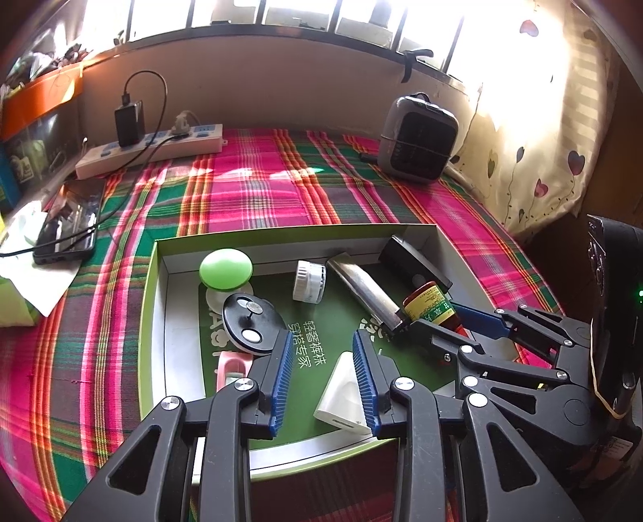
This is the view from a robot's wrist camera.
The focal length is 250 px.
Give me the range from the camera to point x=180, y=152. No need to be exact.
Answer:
Approx. 29 cm.
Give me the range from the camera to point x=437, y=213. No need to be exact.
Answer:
Approx. 32 cm.
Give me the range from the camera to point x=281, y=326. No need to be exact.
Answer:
Approx. 15 cm.
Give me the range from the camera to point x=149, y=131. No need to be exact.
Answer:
Approx. 35 cm.
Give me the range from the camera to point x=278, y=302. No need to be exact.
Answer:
Approx. 17 cm.
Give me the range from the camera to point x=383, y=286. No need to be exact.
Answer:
Approx. 20 cm.
